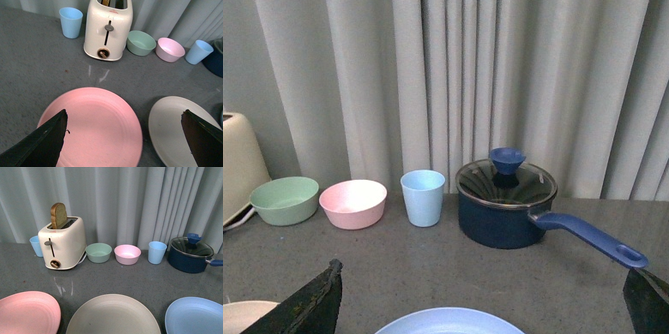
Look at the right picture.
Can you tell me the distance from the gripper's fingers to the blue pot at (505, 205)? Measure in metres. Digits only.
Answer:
0.408
